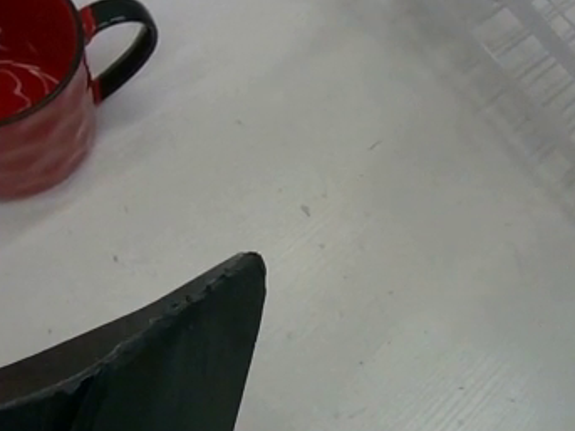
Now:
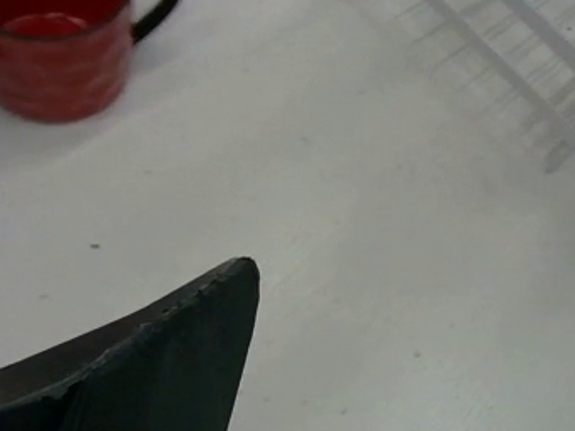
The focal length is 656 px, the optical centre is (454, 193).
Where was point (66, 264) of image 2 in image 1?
hidden
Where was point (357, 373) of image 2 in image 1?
out of view
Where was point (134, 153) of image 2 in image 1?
[99, 235]
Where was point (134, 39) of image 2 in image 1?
[99, 97]
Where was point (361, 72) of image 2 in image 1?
[375, 120]
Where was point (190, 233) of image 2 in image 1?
hidden
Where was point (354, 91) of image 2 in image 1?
[366, 144]
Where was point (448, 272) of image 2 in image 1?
[469, 372]
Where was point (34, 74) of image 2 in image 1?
out of view
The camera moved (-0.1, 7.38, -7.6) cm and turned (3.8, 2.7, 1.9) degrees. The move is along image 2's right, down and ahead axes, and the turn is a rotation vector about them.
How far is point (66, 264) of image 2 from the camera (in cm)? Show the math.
In image 1: hidden, so can't triangulate
Estimated depth ≈ 35.3 cm
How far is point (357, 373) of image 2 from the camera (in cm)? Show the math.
In image 1: out of view, so can't triangulate
Estimated depth ≈ 38.9 cm
